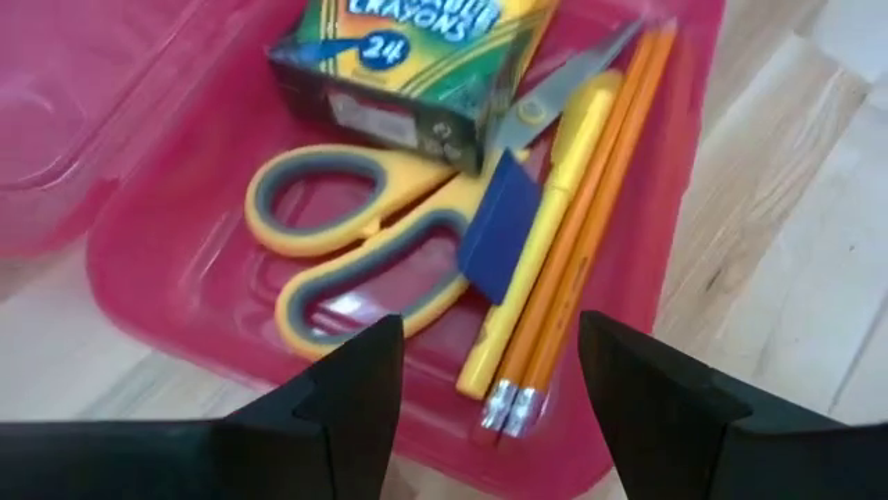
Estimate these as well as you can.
**How far should the hand move laterally to line up with the yellow-handled scissors at x=405, y=175 (inches)? Reply in plain English.**
About 1.0 inches to the left.

**How far should the hand move laterally to line up with the green-and-yellow crayon box at x=405, y=68 (inches)? Reply in plain English.**
About 0.9 inches to the left.

**How far should the hand move laterally to line up with the orange pencil at x=537, y=377 (inches)? Reply in plain English.**
About 0.6 inches to the right.

**How far must the end effector move forward until its tips are level with the yellow-handled scissors at x=405, y=175 (inches)? Reply in plain English.**
I'd say 2.2 inches.

**Tell me the distance from the viewpoint to the orange pencil at x=537, y=377. (in inches) Reply in plain English.**
5.3 inches from the camera.

